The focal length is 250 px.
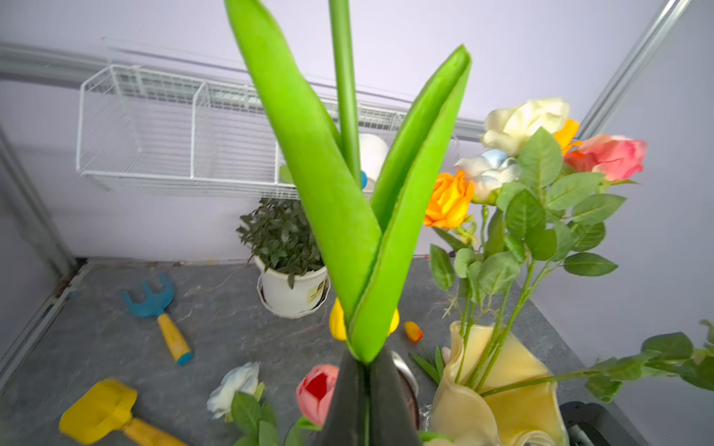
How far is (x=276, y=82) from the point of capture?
0.066 metres

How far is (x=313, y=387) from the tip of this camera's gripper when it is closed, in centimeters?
10.1

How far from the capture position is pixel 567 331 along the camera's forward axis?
685mm

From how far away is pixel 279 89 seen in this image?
0.217 ft

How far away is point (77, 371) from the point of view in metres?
0.402

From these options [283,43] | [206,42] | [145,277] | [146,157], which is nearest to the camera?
[283,43]

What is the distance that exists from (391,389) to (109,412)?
1.666 ft

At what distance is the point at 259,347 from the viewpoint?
487 millimetres

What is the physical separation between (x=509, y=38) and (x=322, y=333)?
67.6cm

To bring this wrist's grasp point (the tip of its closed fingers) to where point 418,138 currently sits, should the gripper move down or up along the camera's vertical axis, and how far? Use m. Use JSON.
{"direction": "up", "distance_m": 0.074}

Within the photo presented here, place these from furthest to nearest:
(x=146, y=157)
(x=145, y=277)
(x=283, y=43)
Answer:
(x=145, y=277) > (x=146, y=157) > (x=283, y=43)

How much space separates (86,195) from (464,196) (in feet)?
2.246

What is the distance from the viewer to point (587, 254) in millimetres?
326

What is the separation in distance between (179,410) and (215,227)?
33.3cm

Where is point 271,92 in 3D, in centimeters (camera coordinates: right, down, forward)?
(-2.3, -3.1, 6.6)

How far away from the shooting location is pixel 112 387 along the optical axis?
1.257 feet

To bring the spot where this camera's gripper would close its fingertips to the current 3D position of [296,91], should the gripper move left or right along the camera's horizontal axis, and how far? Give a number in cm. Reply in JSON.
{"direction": "left", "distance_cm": 1.7}

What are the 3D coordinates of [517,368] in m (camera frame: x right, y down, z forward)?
(0.211, 0.187, 0.335)

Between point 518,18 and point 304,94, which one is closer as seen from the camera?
point 304,94

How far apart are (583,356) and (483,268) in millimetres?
615

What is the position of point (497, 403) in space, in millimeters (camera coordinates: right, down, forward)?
(184, 232, 336)

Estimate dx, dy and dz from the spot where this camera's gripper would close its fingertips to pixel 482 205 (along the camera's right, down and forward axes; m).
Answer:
(0.147, -0.066, 0.205)

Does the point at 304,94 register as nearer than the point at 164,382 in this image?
Yes

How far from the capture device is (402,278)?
0.081m

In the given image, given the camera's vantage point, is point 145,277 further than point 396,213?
Yes

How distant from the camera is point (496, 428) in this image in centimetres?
25.8

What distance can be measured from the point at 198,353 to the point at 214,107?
0.416 m
